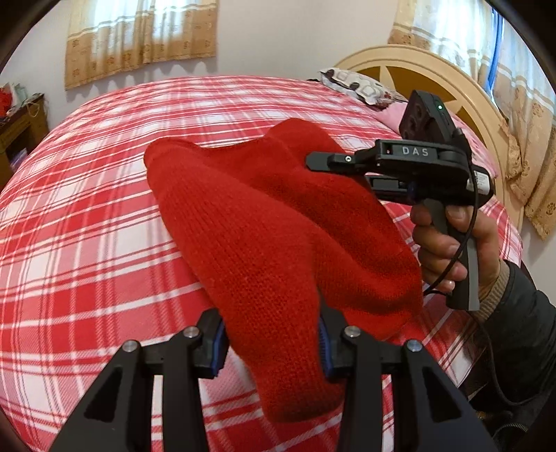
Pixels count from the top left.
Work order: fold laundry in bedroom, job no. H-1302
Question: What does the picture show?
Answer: A black gripper holds up a red piece of clothing over a bed with a red and white patterned cover, with a hand on the gripper's handle at the right.

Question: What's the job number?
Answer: H-1302

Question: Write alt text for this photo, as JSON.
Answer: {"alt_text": "Red garment held by a black gripper above a bed with a red and white cover"}

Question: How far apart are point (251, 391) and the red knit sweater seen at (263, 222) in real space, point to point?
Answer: About 5.1 in

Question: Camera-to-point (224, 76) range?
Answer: About 38.5 in

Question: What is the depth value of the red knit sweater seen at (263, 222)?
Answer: About 4.3 in

